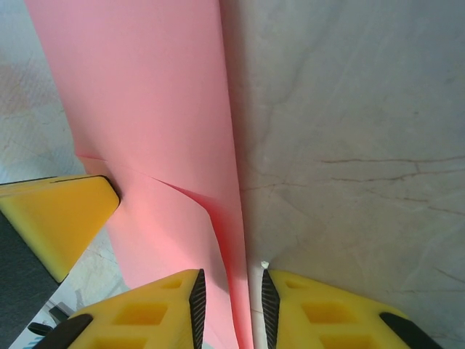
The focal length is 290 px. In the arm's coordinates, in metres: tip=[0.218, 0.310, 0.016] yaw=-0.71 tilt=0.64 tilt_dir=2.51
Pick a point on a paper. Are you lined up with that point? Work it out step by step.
Paper: at (146, 95)
Where the gripper would land, going straight down: (244, 270)
Gap right in the image: about -0.036 m
Gap up in the image: about 0.055 m
Image right, in the arm's axes = (cos(yaw), sin(yaw)) = (cos(-0.71), sin(-0.71)) = (0.758, -0.652)
Image up, in the arm's axes = (-sin(yaw), cos(yaw)) = (0.652, 0.758)
Move = gap right * image right + gap up * image up = -0.036 * (0.758, -0.652) + 0.055 * (0.652, 0.758) = (0.009, 0.065) m
Target = tip + move = (0.218, 0.310) + (0.009, 0.065) = (0.227, 0.375) m
Distance to move = sqrt(0.009^2 + 0.065^2) = 0.066 m
Lined up (within 0.02 m)? 0.066 >= 0.02, so no
